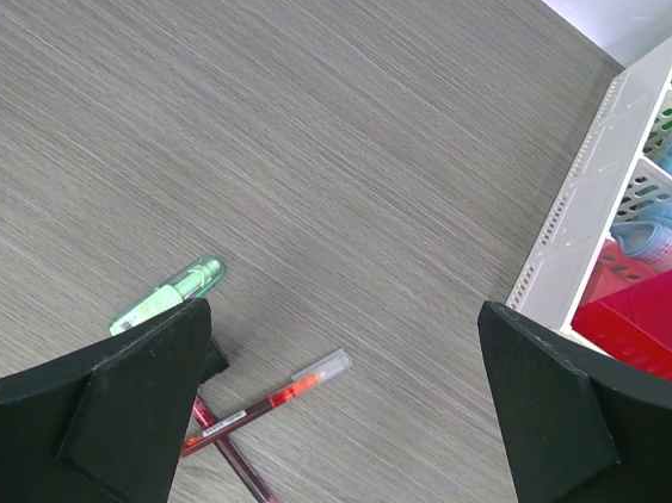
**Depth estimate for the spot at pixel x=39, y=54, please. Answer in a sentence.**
Measured from the camera, the spot at pixel x=39, y=54 is 35.6 cm away.

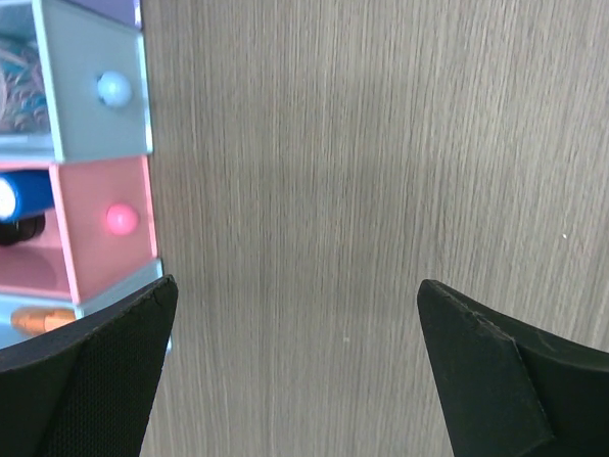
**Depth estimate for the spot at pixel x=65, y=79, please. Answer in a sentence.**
Measured from the camera, the spot at pixel x=65, y=79 is 19.3 cm away.

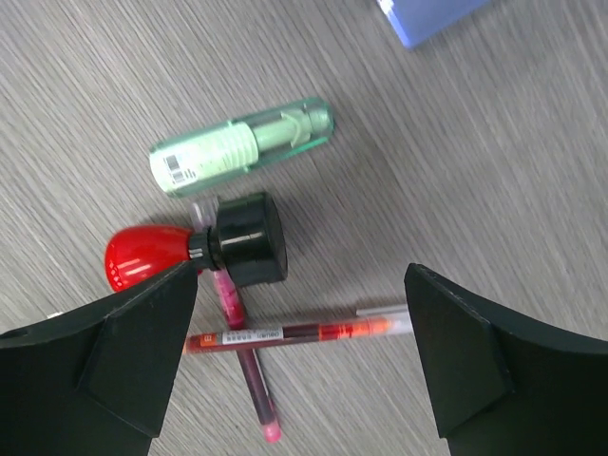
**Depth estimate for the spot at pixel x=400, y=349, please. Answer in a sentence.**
Measured from the camera, the spot at pixel x=400, y=349 is 20.7 cm away.

